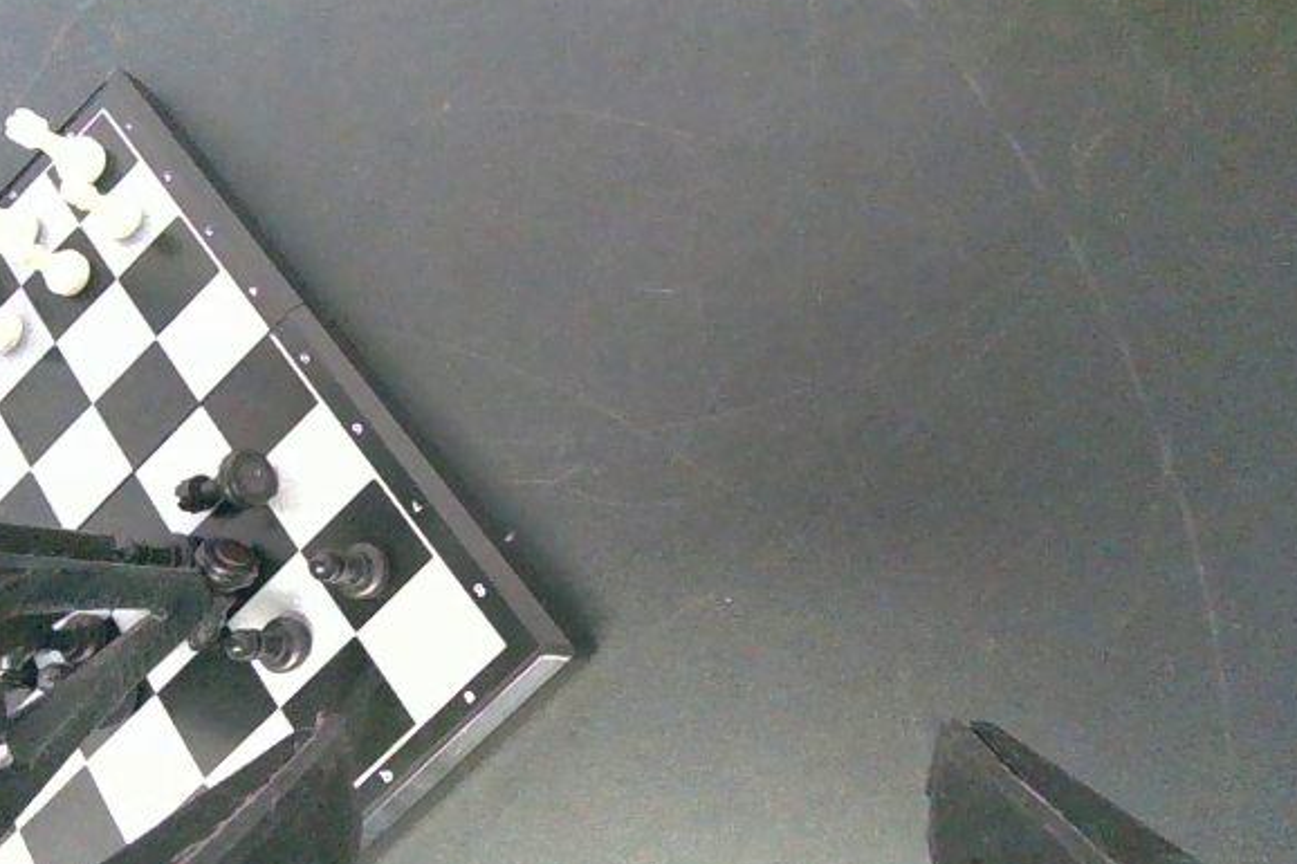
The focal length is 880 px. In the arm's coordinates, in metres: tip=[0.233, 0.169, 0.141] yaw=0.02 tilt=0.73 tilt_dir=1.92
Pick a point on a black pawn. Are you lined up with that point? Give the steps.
Black pawn: pixel (245, 483)
Where the gripper would land, going straight down: (790, 717)
Offset right in the image ≈ -0.150 m
Offset up in the image ≈ 0.065 m
Image right, in the arm's axes = (cos(yaw), sin(yaw)) = (cos(0.02), sin(0.02)) = (1.000, 0.020)
Image up, in the arm's axes = (-sin(yaw), cos(yaw)) = (-0.020, 1.000)
Move = offset right × image right + offset up × image up = -0.150 × (1.000, 0.020) + 0.065 × (-0.020, 1.000) = (-0.151, 0.062) m
Goal = tip + move = (0.233, 0.169) + (-0.151, 0.062) = (0.082, 0.231) m
Distance to move = √((-0.151)² + 0.062²) = 0.163 m
Lined up (within 0.02 m)? 0.163 ≥ 0.02, so no
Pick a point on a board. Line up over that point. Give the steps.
Board: pixel (189, 355)
Where the gripper would land, going straight down: (790, 717)
Offset right in the image ≈ -0.185 m
Offset up in the image ≈ 0.112 m
Image right, in the arm's axes = (cos(yaw), sin(yaw)) = (cos(0.02), sin(0.02)) = (1.000, 0.020)
Image up, in the arm's axes = (-sin(yaw), cos(yaw)) = (-0.020, 1.000)
Move = offset right × image right + offset up × image up = -0.185 × (1.000, 0.020) + 0.112 × (-0.020, 1.000) = (-0.187, 0.108) m
Goal = tip + move = (0.233, 0.169) + (-0.187, 0.108) = (0.046, 0.277) m
Distance to move = √((-0.187)² + 0.108²) = 0.216 m
Already lined up (within 0.02 m)? 0.216 ≥ 0.02, so no
